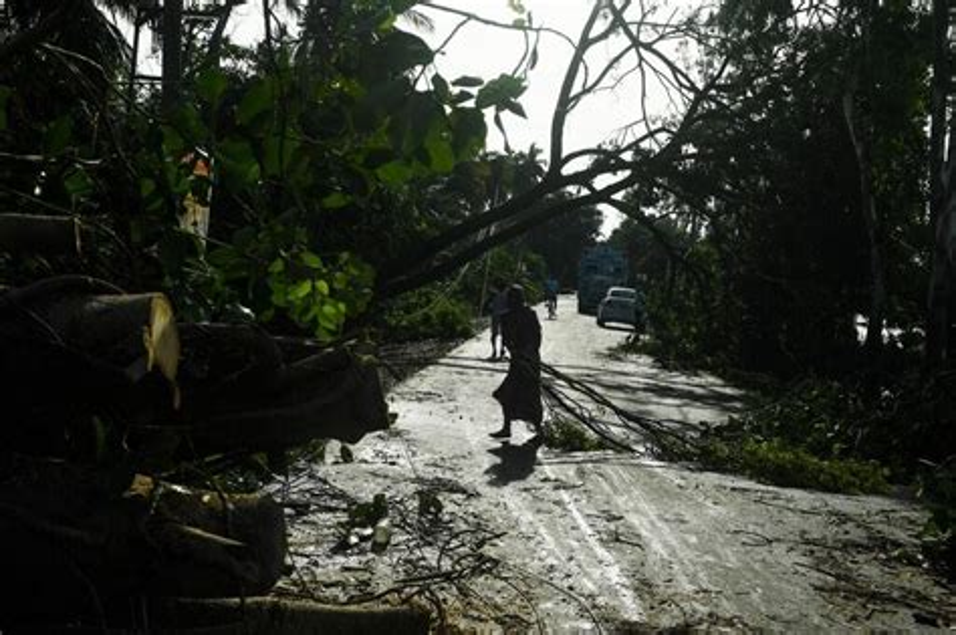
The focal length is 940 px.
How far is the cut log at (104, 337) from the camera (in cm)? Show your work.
Opposite edges: (44, 310), (181, 349)
Real span ≈ 34.6 cm
Apparent span = √((181 − 44)² + (349 − 310)²) = 142 px
Distance = focal length × real span ÷ apparent span = 940 × 34.6 ÷ 142 = 229.0 cm
